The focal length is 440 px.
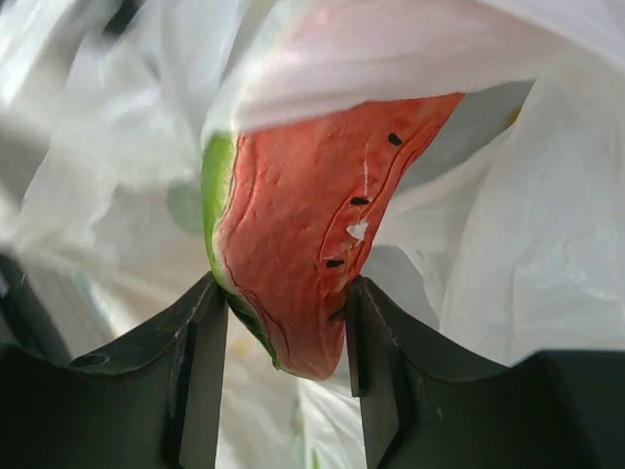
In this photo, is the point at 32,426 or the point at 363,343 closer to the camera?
the point at 32,426

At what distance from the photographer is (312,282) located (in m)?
0.128

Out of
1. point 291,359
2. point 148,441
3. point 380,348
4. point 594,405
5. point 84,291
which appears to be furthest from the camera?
point 84,291

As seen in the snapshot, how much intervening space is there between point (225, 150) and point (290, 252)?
3.4cm

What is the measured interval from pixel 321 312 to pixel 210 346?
3.8 centimetres

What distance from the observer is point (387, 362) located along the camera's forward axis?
0.091 m

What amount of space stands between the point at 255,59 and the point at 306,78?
13 mm

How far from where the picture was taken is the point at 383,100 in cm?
11.0

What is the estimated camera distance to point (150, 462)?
0.231 ft

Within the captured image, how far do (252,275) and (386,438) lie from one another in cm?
5.4

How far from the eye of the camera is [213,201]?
4.47 inches

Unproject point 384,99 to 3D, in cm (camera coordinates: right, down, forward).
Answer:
(1.8, -3.4, 11.0)

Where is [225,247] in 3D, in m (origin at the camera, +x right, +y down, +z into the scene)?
(-0.023, 0.003, 0.117)

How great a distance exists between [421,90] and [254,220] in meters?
0.054

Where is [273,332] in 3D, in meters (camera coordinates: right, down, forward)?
(-0.012, 0.030, 0.135)

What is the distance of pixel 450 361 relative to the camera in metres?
0.075

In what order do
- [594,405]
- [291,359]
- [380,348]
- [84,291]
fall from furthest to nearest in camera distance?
[84,291] → [291,359] → [380,348] → [594,405]

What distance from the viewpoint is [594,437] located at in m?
0.035

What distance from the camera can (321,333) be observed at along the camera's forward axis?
13.8cm

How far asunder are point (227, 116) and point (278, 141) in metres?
0.014

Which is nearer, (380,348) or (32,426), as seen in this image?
(32,426)

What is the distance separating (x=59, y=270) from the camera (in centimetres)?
36.8

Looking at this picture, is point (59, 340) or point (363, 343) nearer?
point (363, 343)
